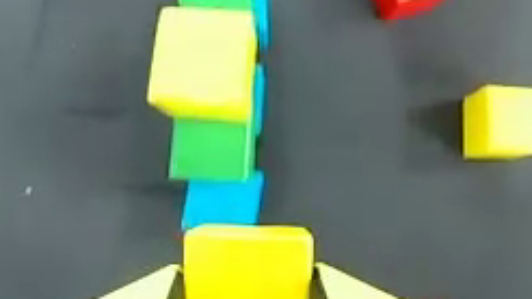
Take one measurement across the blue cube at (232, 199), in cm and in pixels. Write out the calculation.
Real size ~ 3.3 cm
Endpoints: (184, 204), (260, 197)
Apparent size = sqrt((260 - 184)**2 + (204 - 197)**2) = 76 px
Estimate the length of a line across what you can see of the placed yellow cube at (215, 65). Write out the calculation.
Real size ~ 3.2 cm
Endpoints: (152, 60), (253, 68)
Apparent size = sqrt((253 - 152)**2 + (68 - 60)**2) = 101 px
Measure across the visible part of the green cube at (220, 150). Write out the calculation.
Real size ~ 3.0 cm
Endpoints: (172, 148), (254, 152)
Apparent size = sqrt((254 - 172)**2 + (152 - 148)**2) = 82 px
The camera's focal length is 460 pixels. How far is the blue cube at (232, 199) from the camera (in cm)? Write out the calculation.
Depth = focal length * real size / apparent size = 460 * 3.3 / 76 = 20.0 cm
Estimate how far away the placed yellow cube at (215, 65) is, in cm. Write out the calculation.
Depth = focal length * real size / apparent size = 460 * 3.2 / 101 = 14.6 cm
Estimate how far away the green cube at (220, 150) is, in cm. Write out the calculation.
Depth = focal length * real size / apparent size = 460 * 3.0 / 82 = 16.8 cm
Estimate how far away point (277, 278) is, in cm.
9.9
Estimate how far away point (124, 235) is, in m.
0.220
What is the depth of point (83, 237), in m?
0.221
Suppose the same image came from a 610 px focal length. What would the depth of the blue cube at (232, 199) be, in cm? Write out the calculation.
Depth = focal length * real size / apparent size = 610 * 3.3 / 76 = 26.5 cm
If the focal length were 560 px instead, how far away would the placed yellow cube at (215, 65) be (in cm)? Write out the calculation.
Depth = focal length * real size / apparent size = 560 * 3.2 / 101 = 17.7 cm
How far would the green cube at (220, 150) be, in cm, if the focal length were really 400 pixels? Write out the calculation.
Depth = focal length * real size / apparent size = 400 * 3.0 / 82 = 14.6 cm
